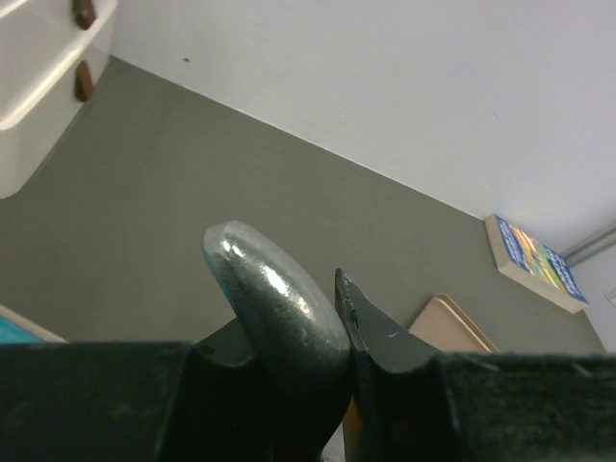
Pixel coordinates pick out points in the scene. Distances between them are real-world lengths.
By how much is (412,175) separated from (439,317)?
0.26m

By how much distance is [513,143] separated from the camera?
60.6cm

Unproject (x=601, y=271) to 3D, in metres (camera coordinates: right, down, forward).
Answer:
(0.596, 0.083, 0.769)

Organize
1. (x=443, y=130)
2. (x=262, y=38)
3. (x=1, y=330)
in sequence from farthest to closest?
(x=443, y=130)
(x=262, y=38)
(x=1, y=330)

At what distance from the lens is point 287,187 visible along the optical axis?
501 mm

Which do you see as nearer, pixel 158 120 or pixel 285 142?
pixel 158 120

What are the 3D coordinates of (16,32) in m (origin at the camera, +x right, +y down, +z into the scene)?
(-0.197, -0.132, 0.248)

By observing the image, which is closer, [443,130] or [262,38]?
[262,38]

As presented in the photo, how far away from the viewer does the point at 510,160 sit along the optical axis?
2.076 feet

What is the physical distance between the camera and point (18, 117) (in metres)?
0.27

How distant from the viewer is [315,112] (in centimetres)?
55.6

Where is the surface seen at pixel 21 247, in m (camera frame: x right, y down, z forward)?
(-0.230, 0.013, 0.293)

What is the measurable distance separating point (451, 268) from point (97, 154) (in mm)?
502

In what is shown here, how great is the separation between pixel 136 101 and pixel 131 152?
90mm

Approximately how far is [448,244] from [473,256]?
0.187ft

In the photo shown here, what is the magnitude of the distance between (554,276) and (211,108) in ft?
2.20

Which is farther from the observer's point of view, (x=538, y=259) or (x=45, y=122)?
(x=538, y=259)

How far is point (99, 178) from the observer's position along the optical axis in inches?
14.37

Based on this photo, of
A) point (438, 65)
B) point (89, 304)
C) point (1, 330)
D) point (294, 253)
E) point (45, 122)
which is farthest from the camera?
point (438, 65)

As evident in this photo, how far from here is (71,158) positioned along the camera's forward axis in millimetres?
363

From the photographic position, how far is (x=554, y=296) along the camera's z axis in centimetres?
68.1

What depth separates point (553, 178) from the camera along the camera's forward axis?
0.67m

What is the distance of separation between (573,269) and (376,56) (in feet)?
2.20
